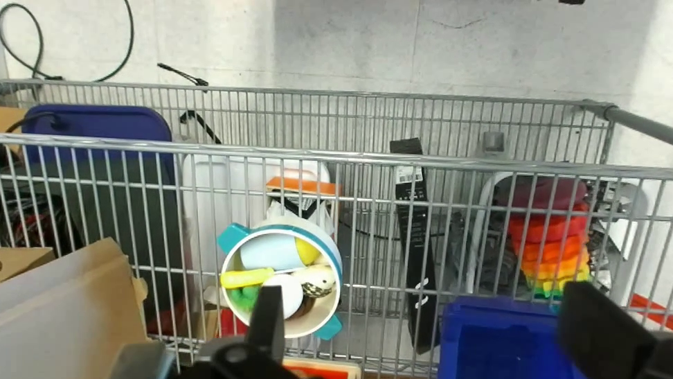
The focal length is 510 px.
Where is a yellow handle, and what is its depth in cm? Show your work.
Position in the image: (235, 278)
Endpoints: (219, 280), (271, 276)
Size in the image = sqrt((271 - 219)^2 + (280 - 276)^2) = 52 px
True size ≈ 5.3 cm
Distance from the camera = focal length * true size / size in the image = 510 * 5.3 / 52 = 52.0 cm
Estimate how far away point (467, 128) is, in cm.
113.0
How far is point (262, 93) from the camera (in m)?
1.202
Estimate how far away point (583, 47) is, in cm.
108.3
